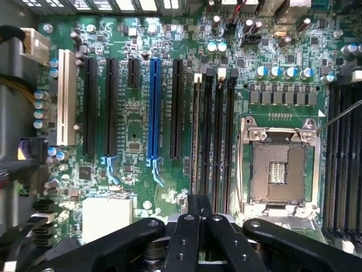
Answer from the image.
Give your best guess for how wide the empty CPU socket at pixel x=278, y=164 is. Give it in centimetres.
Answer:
4.9 centimetres.
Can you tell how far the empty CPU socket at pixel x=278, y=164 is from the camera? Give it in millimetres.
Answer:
206 millimetres.
